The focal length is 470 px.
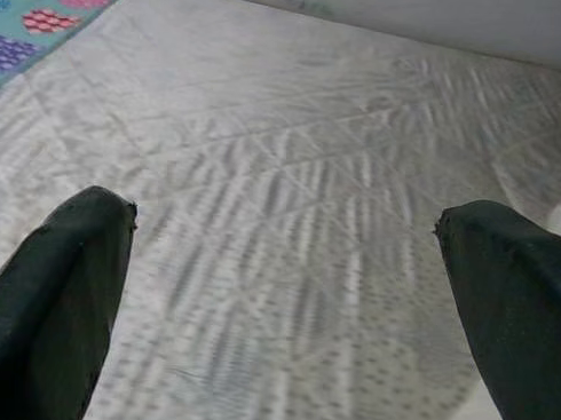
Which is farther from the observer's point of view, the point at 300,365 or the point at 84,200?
the point at 300,365

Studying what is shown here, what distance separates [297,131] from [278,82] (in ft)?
0.533

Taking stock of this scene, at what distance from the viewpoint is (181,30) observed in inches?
39.93

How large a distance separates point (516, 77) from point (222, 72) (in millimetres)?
710

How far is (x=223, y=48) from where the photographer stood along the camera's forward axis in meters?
0.983

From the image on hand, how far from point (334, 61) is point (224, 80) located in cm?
28.2

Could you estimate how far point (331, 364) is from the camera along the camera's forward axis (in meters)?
0.492

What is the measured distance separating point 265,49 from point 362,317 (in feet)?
2.230

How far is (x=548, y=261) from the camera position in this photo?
7.4 cm

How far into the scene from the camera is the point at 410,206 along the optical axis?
70.7 cm

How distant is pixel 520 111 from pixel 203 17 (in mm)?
734

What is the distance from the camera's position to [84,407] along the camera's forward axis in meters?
0.075

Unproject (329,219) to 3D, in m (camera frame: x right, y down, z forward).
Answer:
(0.066, 0.013, 0.653)

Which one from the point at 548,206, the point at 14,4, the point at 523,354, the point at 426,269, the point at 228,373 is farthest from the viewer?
the point at 14,4

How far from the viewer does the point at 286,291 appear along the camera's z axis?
54.8 cm

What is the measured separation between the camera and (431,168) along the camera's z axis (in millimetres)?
792

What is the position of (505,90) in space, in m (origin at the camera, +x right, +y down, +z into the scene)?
(0.500, -0.266, 1.064)

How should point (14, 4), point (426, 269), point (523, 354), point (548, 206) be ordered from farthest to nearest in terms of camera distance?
1. point (14, 4)
2. point (548, 206)
3. point (426, 269)
4. point (523, 354)

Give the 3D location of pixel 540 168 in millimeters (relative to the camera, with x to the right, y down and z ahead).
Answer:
(461, -74, 856)

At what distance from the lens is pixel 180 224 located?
0.590m

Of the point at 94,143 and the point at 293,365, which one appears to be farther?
the point at 94,143

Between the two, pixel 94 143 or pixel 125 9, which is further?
pixel 125 9

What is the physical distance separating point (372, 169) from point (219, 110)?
0.280 metres
